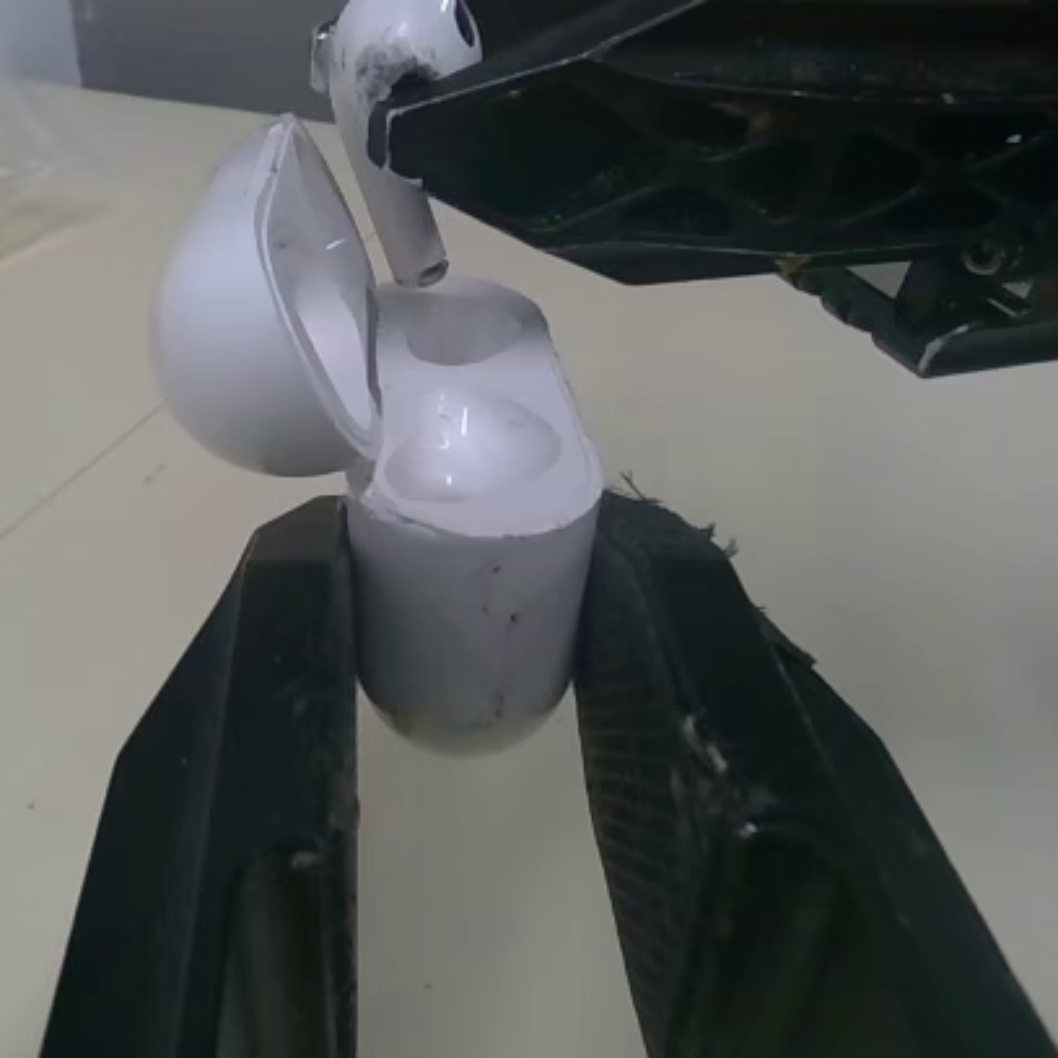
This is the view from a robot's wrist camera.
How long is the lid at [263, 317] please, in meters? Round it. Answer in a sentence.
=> The longest measurement of the lid at [263, 317] is around 0.03 meters.
